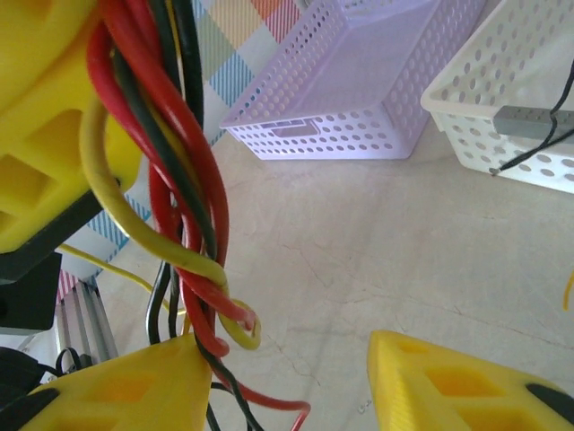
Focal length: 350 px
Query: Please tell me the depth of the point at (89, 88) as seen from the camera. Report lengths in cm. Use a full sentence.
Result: Along the camera's viewing axis, the point at (89, 88) is 5.1 cm out.
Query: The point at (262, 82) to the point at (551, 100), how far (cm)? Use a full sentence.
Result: The point at (262, 82) and the point at (551, 100) sit about 34.6 cm from each other.
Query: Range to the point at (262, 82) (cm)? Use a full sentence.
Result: The point at (262, 82) has a depth from the camera of 50.6 cm.
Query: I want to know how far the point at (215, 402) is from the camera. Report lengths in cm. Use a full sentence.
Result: Measured from the camera, the point at (215, 402) is 30.9 cm away.
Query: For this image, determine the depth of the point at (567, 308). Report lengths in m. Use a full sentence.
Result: In this image, the depth of the point at (567, 308) is roughly 0.205 m.
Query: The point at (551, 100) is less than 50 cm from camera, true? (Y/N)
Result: Y
